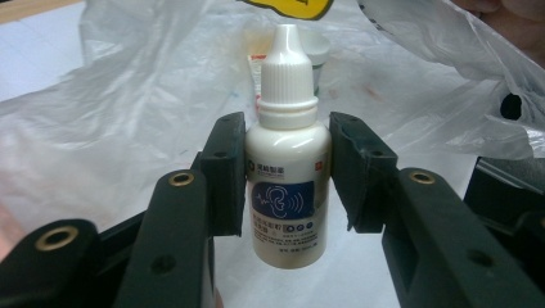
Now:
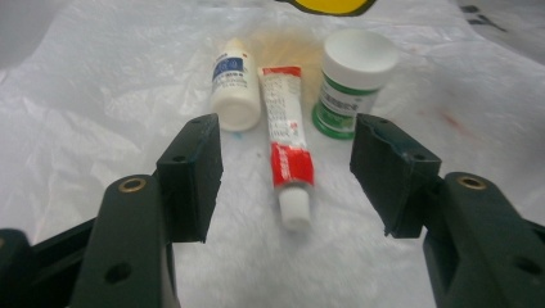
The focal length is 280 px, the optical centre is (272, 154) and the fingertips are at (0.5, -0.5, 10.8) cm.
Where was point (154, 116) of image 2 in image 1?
[188, 84]
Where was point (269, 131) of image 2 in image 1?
[254, 94]
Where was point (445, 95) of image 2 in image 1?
[369, 77]
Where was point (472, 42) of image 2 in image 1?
[393, 46]
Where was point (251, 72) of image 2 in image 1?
[244, 58]
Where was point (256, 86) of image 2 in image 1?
[246, 66]
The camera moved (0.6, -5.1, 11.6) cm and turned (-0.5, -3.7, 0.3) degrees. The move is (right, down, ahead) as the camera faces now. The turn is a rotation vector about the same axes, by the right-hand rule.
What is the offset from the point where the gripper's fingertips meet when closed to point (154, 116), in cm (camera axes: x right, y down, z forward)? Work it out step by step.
In image 1: (188, 84)
Lens distortion: small
With the camera's turn undone = (188, 84) rotated by (0.5, 3.7, -0.3) degrees = (207, 83)
Shift in x = 207 − 154 = 53 px
Pixels from centre = 207 − 272 = -65 px
Depth = (focal length × move right − pixels from centre × move ahead) / shift = (280 × 0.6 − (-65) × 11.6) / 53 = (168 − (-754)) / 53 = 922 / 53 = 17.4 cm
Right of the camera = (x − centre x) × depth / focal length = (154 − 272) × 17.4 / 280 = -7.3 cm
Down from the camera = (y − centre y) × depth / focal length = (116 − 154) × 17.4 / 280 = -2.4 cm
From the fingertips = (right, down, depth) − fingertips = (-7.3, -2.4, 17.4) − (0.5, -0.5, 10.8) = (-7.8, -1.9, 6.6) cm
Would closing now pinch that exact spot? no
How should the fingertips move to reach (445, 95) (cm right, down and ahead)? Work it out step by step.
In image 1: (369, 77)
Lens distortion: small
With the camera's turn undone = (369, 77) rotated by (0.5, 3.7, -0.3) degrees = (390, 72)
Shift in x = 390 − 445 = -55 px
Pixels from centre = 390 − 272 = 118 px
Depth = (focal length × move right − pixels from centre × move ahead) / shift = (280 × 0.6 − 118 × 11.6) / (-55) = (168 − 1368.8) / (-55) = -1200.8 / (-55) = 21.8 cm
Right of the camera = (x − centre x) × depth / focal length = (445 − 272) × 21.8 / 280 = 13.5 cm
Down from the camera = (y − centre y) × depth / focal length = (95 − 154) × 21.8 / 280 = -4.6 cm
From the fingertips = (right, down, depth) − fingertips = (13.5, -4.6, 21.8) − (0.5, -0.5, 10.8) = (13.0, -4.1, 11.0) cm
Would closing now pinch that exact spot? no
